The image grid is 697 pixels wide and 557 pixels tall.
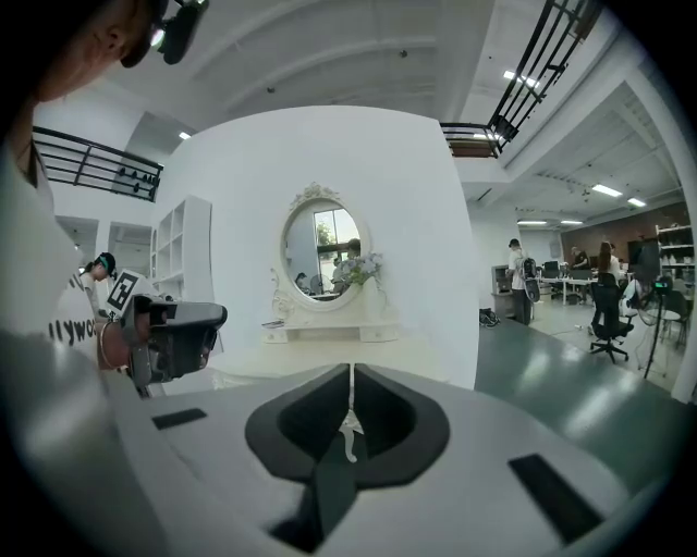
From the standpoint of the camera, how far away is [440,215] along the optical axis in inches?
30.73

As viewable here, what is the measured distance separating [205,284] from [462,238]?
189.5cm

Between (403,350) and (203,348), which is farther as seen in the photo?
(403,350)

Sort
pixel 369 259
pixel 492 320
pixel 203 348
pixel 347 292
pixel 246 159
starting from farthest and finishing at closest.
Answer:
pixel 492 320 > pixel 246 159 > pixel 347 292 > pixel 369 259 > pixel 203 348

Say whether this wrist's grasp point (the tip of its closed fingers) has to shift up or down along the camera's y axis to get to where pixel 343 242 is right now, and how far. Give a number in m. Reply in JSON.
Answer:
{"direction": "up", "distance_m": 0.267}

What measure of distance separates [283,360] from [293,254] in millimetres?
609

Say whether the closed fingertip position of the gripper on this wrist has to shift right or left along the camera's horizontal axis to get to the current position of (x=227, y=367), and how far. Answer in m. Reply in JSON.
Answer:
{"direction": "left", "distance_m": 0.506}

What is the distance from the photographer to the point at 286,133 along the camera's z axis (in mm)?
964

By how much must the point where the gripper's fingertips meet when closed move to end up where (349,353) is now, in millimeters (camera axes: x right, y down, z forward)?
(0, 250, 549)

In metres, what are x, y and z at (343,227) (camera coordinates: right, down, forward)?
(-0.040, -0.294, 0.884)

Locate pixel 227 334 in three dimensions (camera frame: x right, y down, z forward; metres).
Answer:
(-1.065, 0.463, 1.185)

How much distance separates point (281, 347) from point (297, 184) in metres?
0.991

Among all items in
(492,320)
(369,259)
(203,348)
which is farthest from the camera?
(492,320)

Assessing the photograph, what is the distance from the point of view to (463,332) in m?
0.784

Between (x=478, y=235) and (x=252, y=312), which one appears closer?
(x=252, y=312)

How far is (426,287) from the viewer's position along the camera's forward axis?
82.2 centimetres

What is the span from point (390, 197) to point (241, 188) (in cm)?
115.7

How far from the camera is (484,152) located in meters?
1.900

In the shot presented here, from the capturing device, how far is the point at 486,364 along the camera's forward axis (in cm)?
199.0

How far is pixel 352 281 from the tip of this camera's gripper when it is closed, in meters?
0.631

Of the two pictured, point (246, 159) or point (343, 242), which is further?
point (246, 159)

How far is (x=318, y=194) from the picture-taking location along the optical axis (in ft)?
2.771

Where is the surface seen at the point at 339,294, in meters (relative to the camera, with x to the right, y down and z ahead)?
(-0.064, 0.074, 0.903)

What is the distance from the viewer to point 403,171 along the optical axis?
804mm

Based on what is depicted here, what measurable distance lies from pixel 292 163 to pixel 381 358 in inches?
50.03

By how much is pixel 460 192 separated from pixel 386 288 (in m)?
0.688

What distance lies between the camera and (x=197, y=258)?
108.0 centimetres
